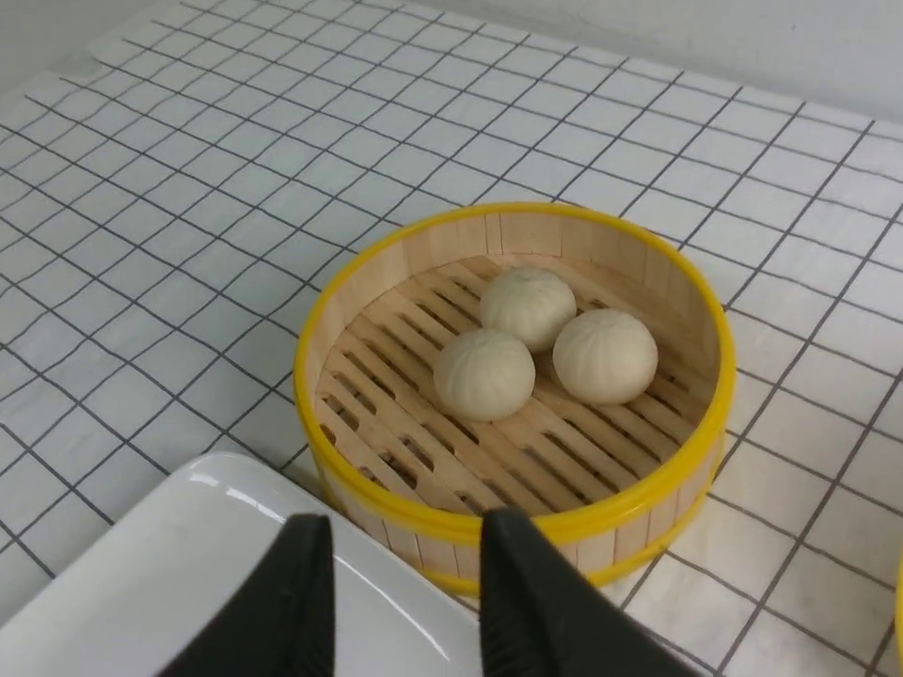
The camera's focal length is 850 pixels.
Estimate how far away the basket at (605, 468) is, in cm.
40.3
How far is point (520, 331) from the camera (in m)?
0.46
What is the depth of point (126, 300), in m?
0.61
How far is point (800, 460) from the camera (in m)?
0.43
